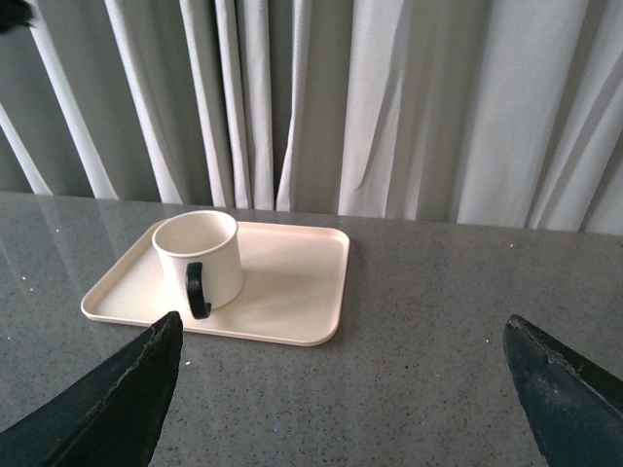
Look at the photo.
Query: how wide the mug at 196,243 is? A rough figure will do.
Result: 9 centimetres.
